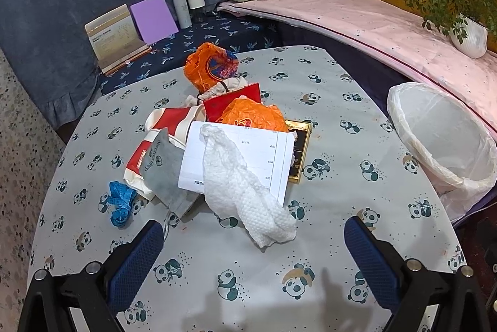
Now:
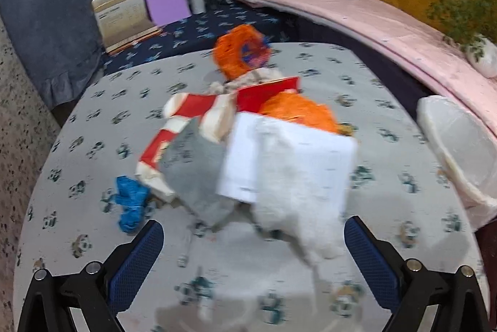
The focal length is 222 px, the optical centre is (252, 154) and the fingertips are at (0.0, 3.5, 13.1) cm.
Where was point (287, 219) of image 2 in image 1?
[230, 205]
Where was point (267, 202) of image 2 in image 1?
[212, 192]
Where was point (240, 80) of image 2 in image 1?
[211, 91]
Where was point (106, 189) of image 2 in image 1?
[103, 193]
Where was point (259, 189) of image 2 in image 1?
[205, 182]
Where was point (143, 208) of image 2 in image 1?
[130, 206]
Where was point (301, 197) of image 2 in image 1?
[241, 186]
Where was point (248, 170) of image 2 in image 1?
[200, 167]
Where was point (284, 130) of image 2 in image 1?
[225, 131]
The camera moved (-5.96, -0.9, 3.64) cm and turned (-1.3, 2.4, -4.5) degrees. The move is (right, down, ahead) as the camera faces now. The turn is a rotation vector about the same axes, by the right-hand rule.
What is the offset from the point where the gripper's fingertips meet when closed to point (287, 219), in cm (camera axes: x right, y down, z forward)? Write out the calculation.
Same point in image 1: (230, 205)
Lens distortion: small
Corrected for the turn = (230, 205) rotated by (1.3, -2.4, 4.5) degrees = (217, 198)
Disparity in x = 217 − 287 = -70 px
Pixels from centre = 217 − 252 = -35 px
Depth = (focal length × move right − pixels from centre × move ahead) ÷ disparity = (222 × (-5.96) − (-35) × 3.64) ÷ (-70) = (-1323.12 − (-127.4)) ÷ (-70) = -1195.72 ÷ (-70) = 17.1 cm
Right of the camera ≈ 2.8 cm
Down from the camera ≈ 5.1 cm
From the fingertips = (right, down, depth) − fingertips = (2.8, 5.1, 17.1) − (0.0, 3.5, 13.1) = (2.8, 1.6, 4.0) cm
Would closing now pinch that exact spot? no
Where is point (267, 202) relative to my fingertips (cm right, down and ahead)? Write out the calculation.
Same point in image 1: (212, 192)
Lens distortion: small
Corrected for the turn = (212, 192) rotated by (1.3, -2.4, 4.5) degrees = (200, 184)
Disparity in x = 200 − 267 = -67 px
Pixels from centre = 200 − 252 = -52 px
Depth = (focal length × move right − pixels from centre × move ahead) ÷ disparity = (222 × (-5.96) − (-52) × 3.64) ÷ (-67) = (-1323.12 − (-189.28)) ÷ (-67) = -1133.84 ÷ (-67) = 16.9 cm
Right of the camera = (x − centre x) × depth ÷ focal length = (267 − 252) × 16.9 ÷ 222 = 1.1 cm
Down from the camera = (y − centre y) × depth ÷ focal length = (202 − 154) × 16.9 ÷ 222 = 3.7 cm
From the fingertips = (right, down, depth) − fingertips = (1.1, 3.7, 16.9) − (0.0, 3.5, 13.1) = (1.1, 0.2, 3.8) cm
Would closing now pinch that exact spot? no
